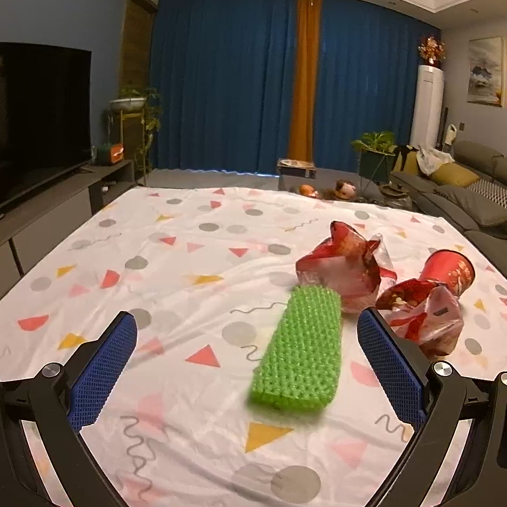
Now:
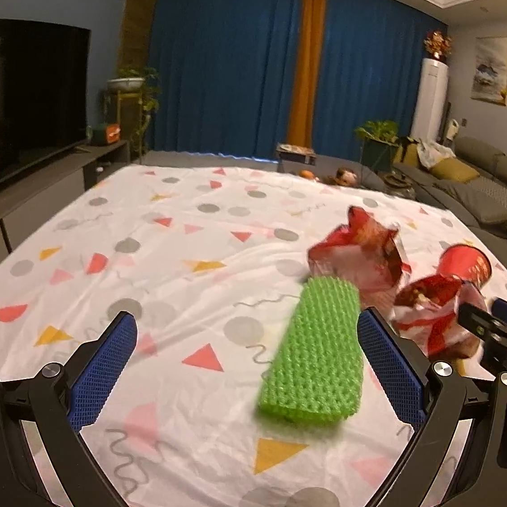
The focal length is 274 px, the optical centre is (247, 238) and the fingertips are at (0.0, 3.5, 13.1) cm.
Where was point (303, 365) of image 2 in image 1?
[287, 360]
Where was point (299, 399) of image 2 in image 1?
[282, 388]
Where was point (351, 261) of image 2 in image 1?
[336, 270]
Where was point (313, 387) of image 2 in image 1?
[295, 378]
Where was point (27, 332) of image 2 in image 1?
[50, 338]
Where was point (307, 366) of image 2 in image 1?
[290, 360]
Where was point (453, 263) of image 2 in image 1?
[434, 268]
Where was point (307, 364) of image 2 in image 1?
[290, 358]
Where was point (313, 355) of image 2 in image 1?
[295, 351]
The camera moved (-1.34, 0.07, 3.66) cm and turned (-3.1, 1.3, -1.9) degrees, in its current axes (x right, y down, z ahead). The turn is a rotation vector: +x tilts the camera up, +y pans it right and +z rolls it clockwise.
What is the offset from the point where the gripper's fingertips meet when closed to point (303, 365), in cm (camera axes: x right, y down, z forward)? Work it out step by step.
Match in image 1: (287, 360)
Lens distortion: too large to triangulate
Estimated depth ~ 16.0 cm
Right of the camera ~ 3.6 cm
Down from the camera ~ 8.2 cm
Offset = (right, down, depth) - fingertips = (3.6, 8.2, 16.0) - (0.0, 3.5, 13.1) = (3.6, 4.7, 2.9) cm
If I closed now, would that point be between the fingertips? no
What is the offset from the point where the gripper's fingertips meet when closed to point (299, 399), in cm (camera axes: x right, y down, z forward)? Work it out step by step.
Match in image 1: (282, 388)
Lens distortion: too large to triangulate
Estimated depth ~ 14.1 cm
Right of the camera ~ 3.1 cm
Down from the camera ~ 9.7 cm
Offset = (right, down, depth) - fingertips = (3.1, 9.7, 14.1) - (0.0, 3.5, 13.1) = (3.1, 6.2, 1.0) cm
If I closed now, would that point be between the fingertips? no
